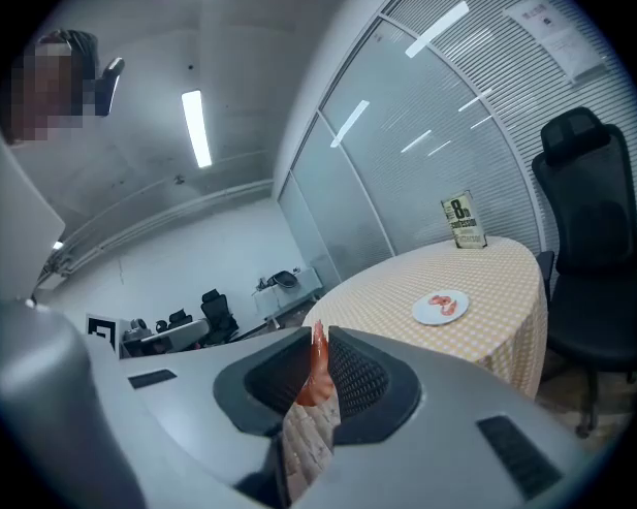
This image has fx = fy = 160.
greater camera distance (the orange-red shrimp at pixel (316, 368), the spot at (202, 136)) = spot at (202, 136)
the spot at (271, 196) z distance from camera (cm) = 334.5
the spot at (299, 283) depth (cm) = 280.8
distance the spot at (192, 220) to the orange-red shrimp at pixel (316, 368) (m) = 3.763
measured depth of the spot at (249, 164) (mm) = 2841
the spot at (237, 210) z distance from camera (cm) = 305.6
